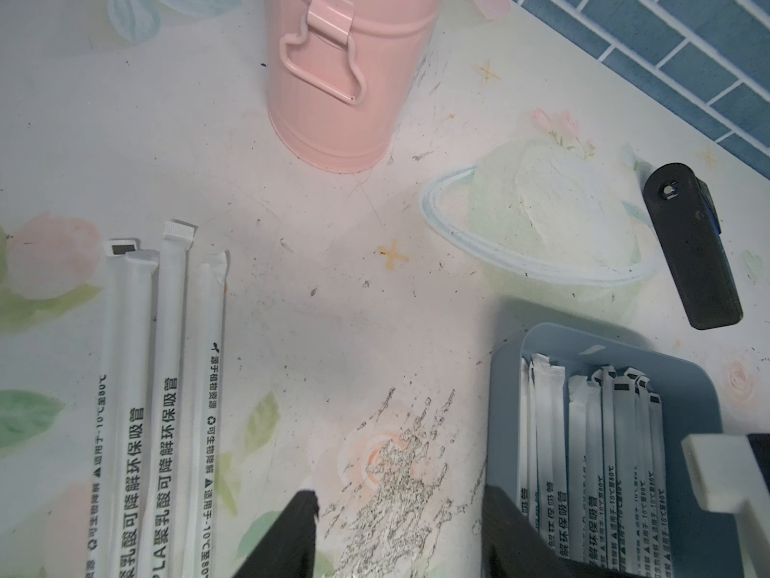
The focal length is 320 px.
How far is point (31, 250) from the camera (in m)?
0.169
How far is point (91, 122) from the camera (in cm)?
19.3
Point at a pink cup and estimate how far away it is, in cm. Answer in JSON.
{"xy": [346, 49], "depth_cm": 15.2}
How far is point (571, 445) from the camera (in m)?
0.236
